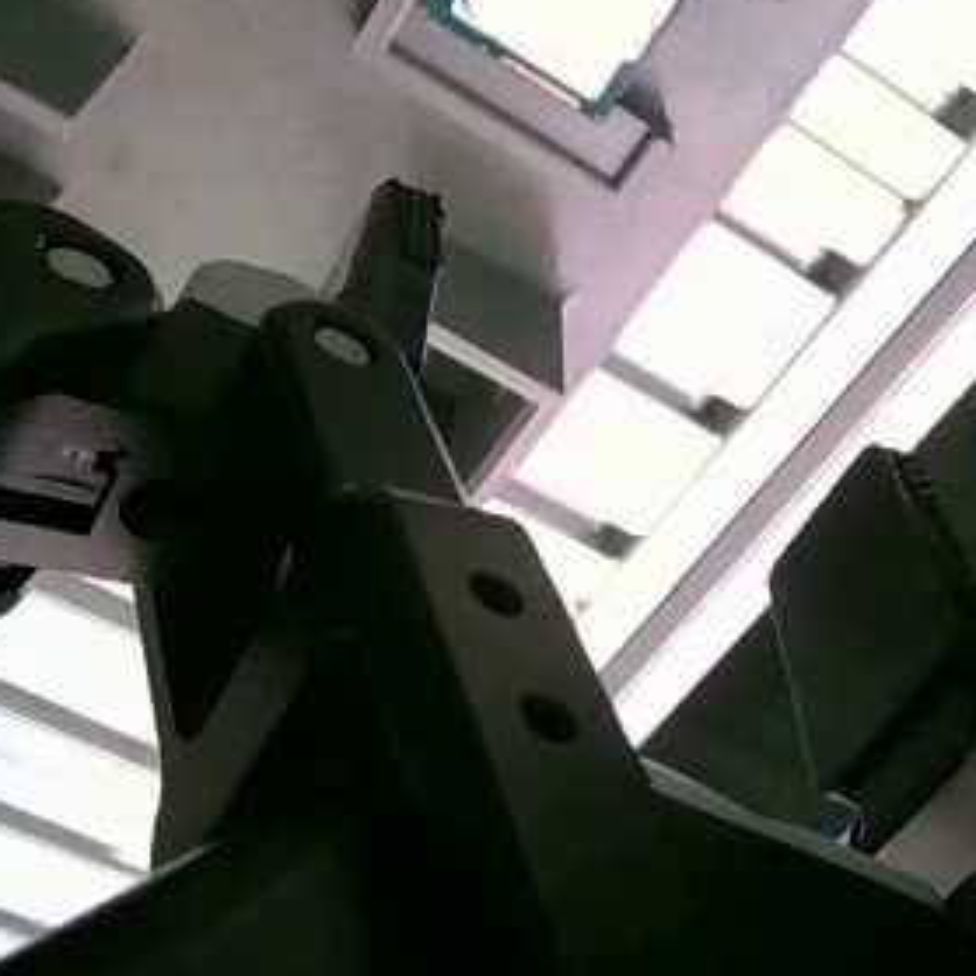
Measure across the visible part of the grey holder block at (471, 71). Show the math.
Actual size ~ 5.7 cm
Edge pixels: (371, 10), (648, 181)
Size in the image = sqrt((648 - 371)**2 + (181 - 10)**2) = 326 px
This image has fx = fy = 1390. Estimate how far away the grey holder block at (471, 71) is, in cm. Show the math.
Distance = focal length * actual size / size in the image = 1390 * 5.7 / 326 = 24.3 cm
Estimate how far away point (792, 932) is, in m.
0.085
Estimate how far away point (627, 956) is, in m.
0.069
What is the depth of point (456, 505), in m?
0.098
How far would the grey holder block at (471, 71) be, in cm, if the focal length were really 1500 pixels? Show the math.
Distance = focal length * actual size / size in the image = 1500 * 5.7 / 326 = 26.2 cm
